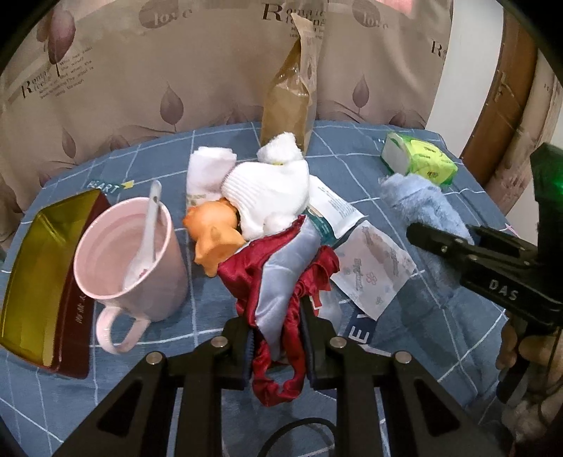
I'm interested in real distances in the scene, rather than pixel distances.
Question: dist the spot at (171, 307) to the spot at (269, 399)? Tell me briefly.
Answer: About 12.2 centimetres apart.

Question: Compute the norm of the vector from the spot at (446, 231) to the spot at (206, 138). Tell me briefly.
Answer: Close to 41.0 centimetres.

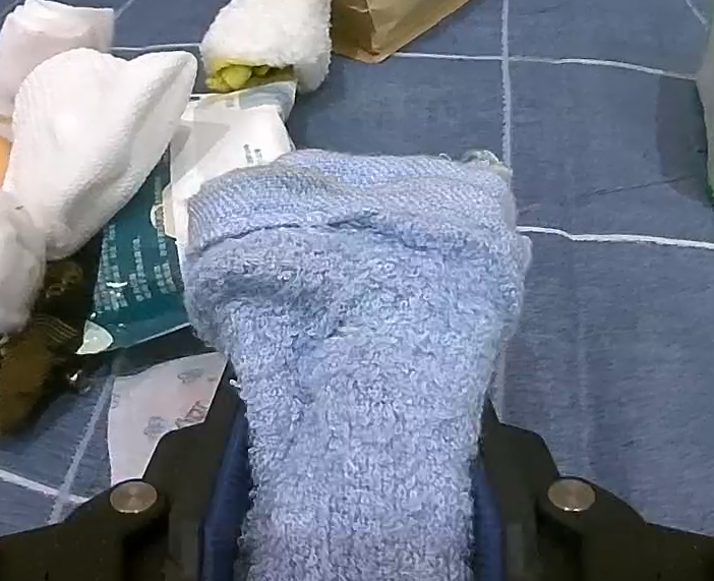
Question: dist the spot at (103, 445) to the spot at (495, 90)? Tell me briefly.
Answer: About 22.7 centimetres apart.

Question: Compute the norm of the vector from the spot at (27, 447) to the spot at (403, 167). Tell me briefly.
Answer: Close to 15.3 centimetres.

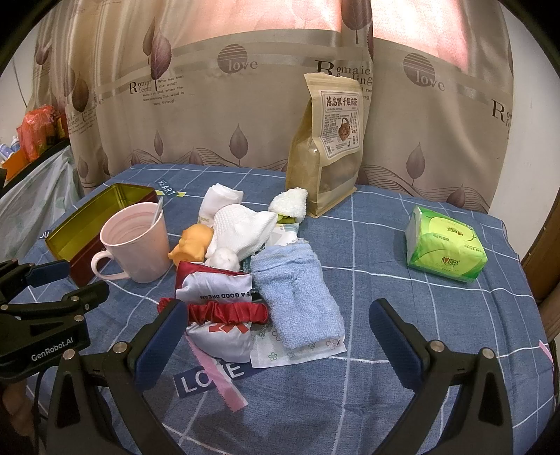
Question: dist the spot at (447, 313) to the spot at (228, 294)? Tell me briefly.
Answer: About 28.3 centimetres apart.

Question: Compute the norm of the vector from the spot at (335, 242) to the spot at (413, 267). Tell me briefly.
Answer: Close to 13.0 centimetres.

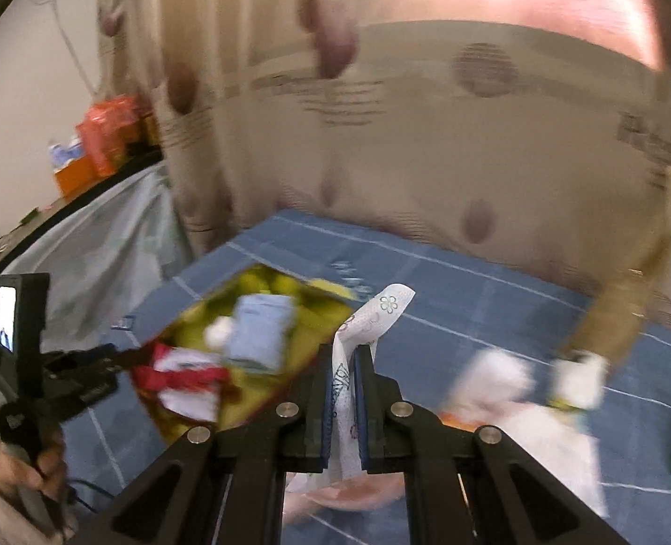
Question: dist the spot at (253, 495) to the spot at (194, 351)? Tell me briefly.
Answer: About 29.1 centimetres apart.

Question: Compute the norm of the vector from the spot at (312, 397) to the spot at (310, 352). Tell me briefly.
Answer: Close to 24.8 centimetres.

